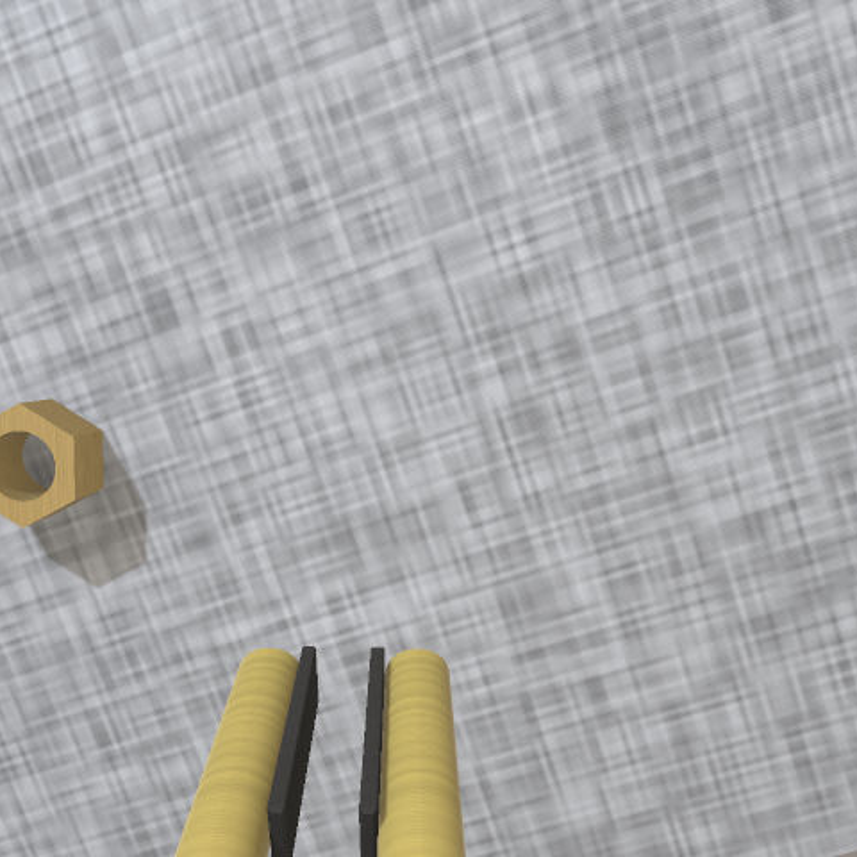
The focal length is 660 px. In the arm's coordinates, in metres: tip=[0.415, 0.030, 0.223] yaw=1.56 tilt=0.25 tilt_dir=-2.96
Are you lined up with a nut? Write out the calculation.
Nut: at (9, 474)
Where the gripper would land: (395, 495)
Error right in the picture ≈ -0.142 m
Error up in the picture ≈ 0.007 m
Picture right, in the arm's axes = (cos(yaw), sin(yaw)) = (cos(1.56), sin(1.56)) = (0.011, 1.000)
Picture up, in the arm's axes = (-sin(yaw), cos(yaw)) = (-1.000, 0.011)
Move = error right × picture right + error up × picture up = -0.142 × (0.011, 1.000) + 0.007 × (-1.000, 0.011) = (-0.009, -0.142) m
Target = tip + move = (0.415, 0.030) + (-0.009, -0.142) = (0.406, -0.112) m
Length of the move = √((-0.009)² + (-0.142)²) = 0.142 m
Lined up (within 0.02 m)? 0.142 ≥ 0.02, so no
